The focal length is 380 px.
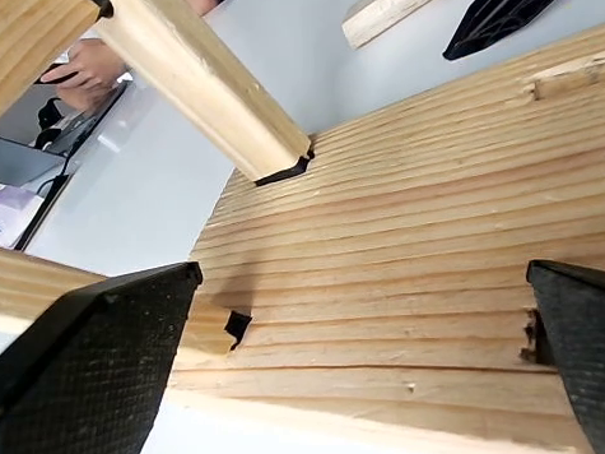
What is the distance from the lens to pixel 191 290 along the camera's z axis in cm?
10.0

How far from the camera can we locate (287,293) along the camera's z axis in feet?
0.508

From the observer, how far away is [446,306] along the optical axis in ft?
0.359

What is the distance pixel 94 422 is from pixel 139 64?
168mm

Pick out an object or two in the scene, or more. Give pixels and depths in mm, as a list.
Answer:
- board (442, 258): 120 mm

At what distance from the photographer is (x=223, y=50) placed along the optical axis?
0.188 meters

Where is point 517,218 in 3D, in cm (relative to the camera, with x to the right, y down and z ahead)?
(6.6, -0.3, 11.2)

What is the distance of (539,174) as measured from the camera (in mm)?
117

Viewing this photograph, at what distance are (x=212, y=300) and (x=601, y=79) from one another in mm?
179

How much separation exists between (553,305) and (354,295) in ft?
0.224

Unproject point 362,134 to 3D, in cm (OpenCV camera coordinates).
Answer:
(3.0, -4.6, 19.2)

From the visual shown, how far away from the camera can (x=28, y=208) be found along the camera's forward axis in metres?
0.659

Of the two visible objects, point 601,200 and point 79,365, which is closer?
point 79,365

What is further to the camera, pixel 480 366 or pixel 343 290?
pixel 343 290

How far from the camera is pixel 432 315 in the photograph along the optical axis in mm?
110

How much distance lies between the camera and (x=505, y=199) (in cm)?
11.9

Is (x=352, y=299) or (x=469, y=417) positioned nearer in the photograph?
(x=469, y=417)

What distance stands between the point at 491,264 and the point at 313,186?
0.331ft
